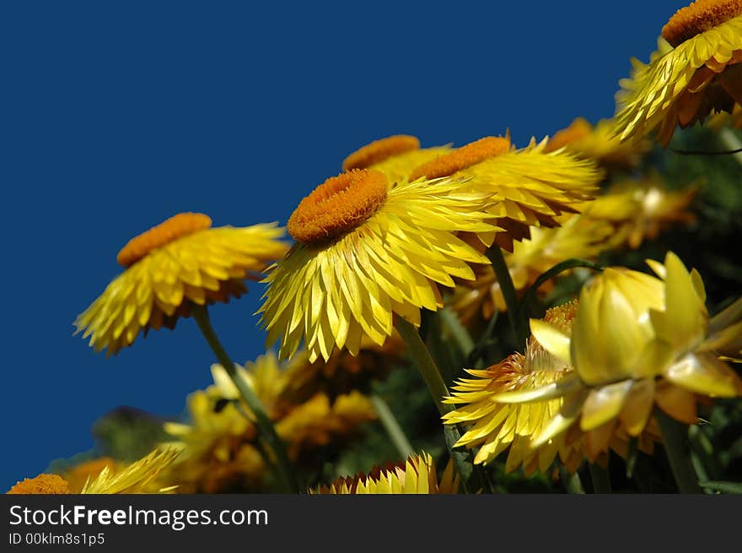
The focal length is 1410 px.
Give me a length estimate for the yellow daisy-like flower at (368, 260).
Roughly 1.9 inches
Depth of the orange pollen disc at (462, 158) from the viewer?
Roughly 11.8 inches
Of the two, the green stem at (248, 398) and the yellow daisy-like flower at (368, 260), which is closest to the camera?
The yellow daisy-like flower
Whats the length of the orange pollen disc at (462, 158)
Roughly 0.9 inches
